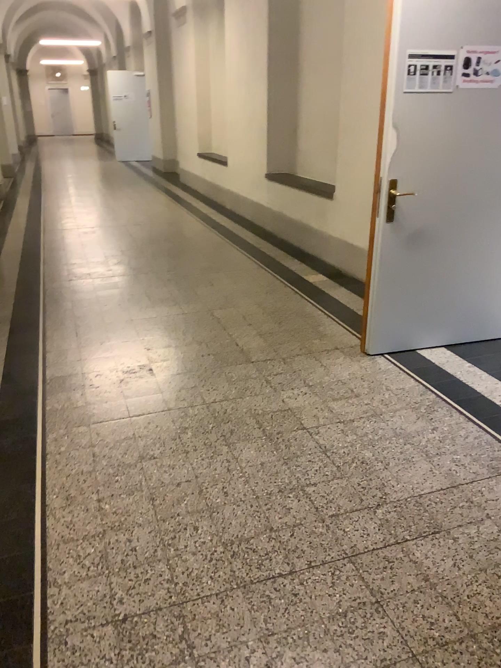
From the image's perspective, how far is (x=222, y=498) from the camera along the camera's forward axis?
2.22 meters

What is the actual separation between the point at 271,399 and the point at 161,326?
1.27m

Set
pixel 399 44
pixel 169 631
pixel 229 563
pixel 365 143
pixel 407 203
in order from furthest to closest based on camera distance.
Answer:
pixel 365 143 > pixel 407 203 > pixel 399 44 > pixel 229 563 > pixel 169 631

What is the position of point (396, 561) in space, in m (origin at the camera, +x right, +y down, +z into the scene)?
(0.51, 0.81, 1.92)

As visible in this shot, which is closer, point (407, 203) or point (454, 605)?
point (454, 605)

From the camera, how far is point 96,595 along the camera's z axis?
5.86ft

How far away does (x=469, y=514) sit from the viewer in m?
2.13

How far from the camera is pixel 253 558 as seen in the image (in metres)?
1.93

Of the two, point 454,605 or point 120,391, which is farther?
point 120,391

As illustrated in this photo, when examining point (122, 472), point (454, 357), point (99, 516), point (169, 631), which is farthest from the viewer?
point (454, 357)

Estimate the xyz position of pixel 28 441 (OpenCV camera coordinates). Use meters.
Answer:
(-1.03, 0.54, 2.60)

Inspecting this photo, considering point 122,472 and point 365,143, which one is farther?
point 365,143

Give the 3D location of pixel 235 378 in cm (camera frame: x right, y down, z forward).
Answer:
(-8, 30, 320)

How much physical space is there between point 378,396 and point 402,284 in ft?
2.55

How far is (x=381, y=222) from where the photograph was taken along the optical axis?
10.5ft

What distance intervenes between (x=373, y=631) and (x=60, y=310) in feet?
10.8

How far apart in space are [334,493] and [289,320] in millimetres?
1911

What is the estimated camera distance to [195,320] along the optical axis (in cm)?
403

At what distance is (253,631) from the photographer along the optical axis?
166cm

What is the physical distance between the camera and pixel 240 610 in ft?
5.68

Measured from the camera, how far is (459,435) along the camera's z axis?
2633mm

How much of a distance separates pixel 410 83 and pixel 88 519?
2622 mm

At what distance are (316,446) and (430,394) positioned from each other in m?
0.84
